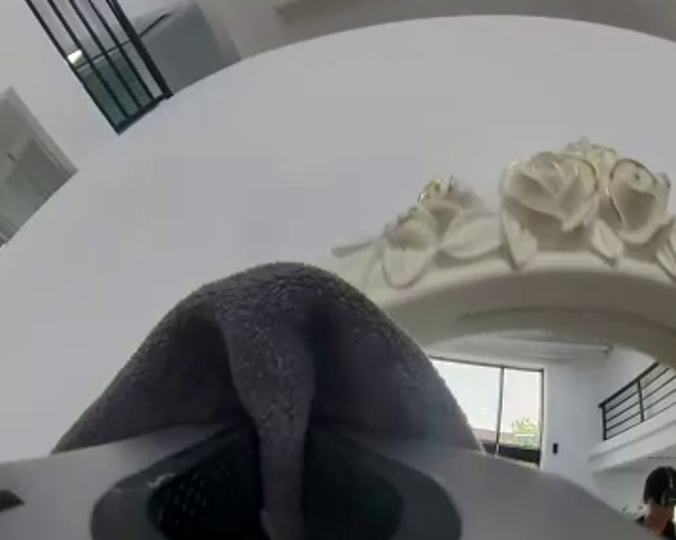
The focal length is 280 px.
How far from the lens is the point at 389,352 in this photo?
0.095m

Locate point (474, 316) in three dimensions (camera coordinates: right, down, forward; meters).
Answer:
(0.077, 0.025, 0.157)

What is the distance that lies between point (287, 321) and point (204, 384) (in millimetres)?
39

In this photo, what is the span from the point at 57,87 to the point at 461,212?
2624mm

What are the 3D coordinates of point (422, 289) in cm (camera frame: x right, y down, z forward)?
(4.2, 1.0, 14.3)

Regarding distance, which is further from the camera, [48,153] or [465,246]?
[48,153]

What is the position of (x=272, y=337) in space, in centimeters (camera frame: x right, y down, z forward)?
(-2.1, 2.2, 9.0)

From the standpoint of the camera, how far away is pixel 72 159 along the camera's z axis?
142.7 centimetres

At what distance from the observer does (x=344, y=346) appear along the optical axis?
0.092 m

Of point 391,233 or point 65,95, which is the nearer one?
point 391,233

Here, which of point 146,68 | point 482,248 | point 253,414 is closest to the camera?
point 253,414

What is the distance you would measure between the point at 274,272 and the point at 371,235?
81 mm

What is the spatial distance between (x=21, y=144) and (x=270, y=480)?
3.084 meters

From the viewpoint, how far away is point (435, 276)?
144mm

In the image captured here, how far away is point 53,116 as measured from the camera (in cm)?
125.0

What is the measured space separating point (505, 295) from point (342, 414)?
0.107m

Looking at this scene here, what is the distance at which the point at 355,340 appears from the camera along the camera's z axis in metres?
0.093

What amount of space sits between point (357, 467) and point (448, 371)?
0.320 ft

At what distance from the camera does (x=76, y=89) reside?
53.62 inches

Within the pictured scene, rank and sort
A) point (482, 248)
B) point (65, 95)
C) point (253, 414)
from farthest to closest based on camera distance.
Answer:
point (65, 95), point (482, 248), point (253, 414)

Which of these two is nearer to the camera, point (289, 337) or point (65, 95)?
point (289, 337)

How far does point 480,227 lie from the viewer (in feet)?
0.480

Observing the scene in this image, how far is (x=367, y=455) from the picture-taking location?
0.075 meters
